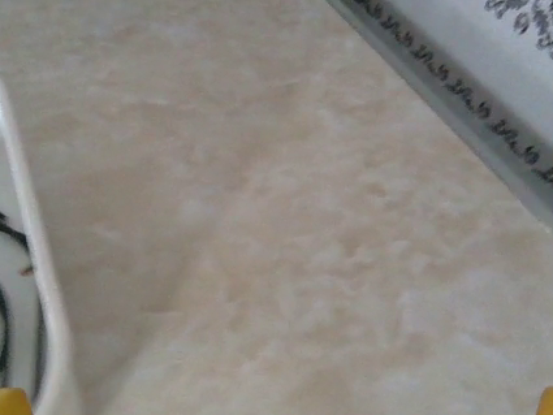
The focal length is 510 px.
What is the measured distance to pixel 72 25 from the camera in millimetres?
430

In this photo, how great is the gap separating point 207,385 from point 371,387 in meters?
0.073

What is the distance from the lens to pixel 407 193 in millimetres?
310

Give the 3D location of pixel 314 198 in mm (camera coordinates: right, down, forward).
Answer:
(22, -5, 305)

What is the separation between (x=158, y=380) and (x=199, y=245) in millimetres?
78

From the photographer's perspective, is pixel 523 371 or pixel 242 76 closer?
pixel 523 371

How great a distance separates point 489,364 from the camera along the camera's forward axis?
23.6 centimetres

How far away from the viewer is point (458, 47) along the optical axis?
0.438 metres

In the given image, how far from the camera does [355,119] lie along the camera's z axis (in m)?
0.358

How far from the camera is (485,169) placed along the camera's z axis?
326 mm

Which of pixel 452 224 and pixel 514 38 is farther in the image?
pixel 514 38

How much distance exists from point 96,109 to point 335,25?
21.5 cm

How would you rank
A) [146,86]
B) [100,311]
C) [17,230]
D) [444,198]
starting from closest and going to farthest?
[100,311], [17,230], [444,198], [146,86]

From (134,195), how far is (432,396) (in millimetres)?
194

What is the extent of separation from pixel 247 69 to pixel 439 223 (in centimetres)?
19.1

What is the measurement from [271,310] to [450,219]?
0.398 ft

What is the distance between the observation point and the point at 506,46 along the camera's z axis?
0.386 m

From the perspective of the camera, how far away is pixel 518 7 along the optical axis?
367mm

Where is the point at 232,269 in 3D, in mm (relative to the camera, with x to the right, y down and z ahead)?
(-23, 33, 268)

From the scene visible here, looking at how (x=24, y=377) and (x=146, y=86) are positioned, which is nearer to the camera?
(x=24, y=377)

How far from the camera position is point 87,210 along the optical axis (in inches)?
11.54

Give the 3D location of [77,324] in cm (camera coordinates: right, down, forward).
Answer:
(-9.5, 5.6, 24.4)

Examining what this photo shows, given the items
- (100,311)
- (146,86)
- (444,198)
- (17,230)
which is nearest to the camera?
(100,311)
